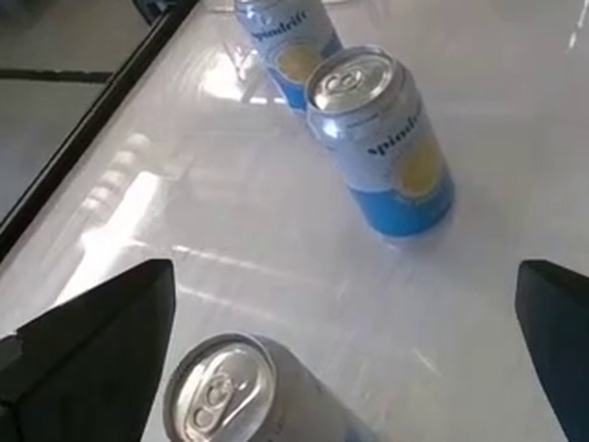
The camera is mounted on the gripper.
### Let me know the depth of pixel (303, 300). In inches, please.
16.4

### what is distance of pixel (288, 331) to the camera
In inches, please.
16.1

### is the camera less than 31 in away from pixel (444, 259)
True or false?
True

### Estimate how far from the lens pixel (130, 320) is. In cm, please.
8.6

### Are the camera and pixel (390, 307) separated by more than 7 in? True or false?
True

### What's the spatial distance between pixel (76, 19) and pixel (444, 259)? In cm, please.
315.2

